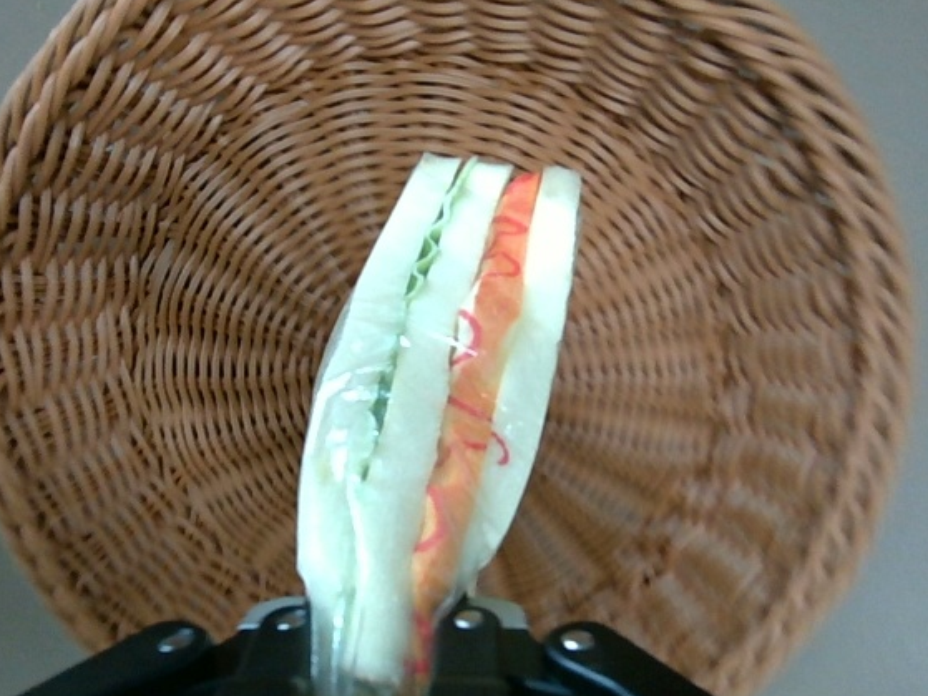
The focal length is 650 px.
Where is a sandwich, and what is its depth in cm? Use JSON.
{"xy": [435, 422], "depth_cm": 13.5}
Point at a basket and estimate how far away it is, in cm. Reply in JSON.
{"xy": [145, 288], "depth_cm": 23.9}
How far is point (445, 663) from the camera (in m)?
0.10
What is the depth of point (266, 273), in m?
0.23
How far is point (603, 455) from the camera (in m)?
0.24
